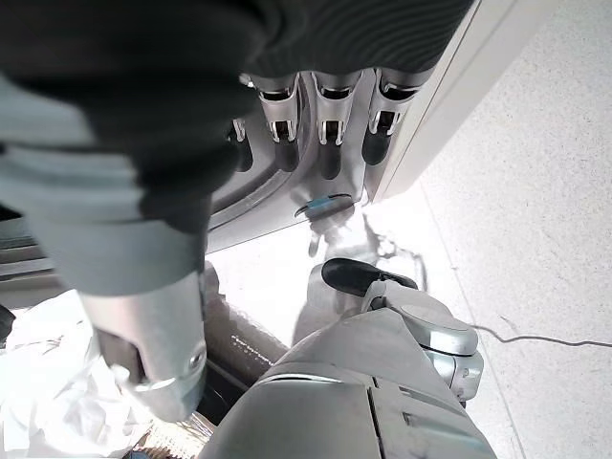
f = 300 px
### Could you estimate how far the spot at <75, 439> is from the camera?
0.293 m.

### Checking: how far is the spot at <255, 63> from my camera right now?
0.071 m.

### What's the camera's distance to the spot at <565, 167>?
0.591 m.

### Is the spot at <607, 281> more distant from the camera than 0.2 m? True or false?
True.

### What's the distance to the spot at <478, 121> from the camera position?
0.623 m.

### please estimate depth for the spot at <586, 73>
0.609 m.

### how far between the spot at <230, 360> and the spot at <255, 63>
0.633 m.

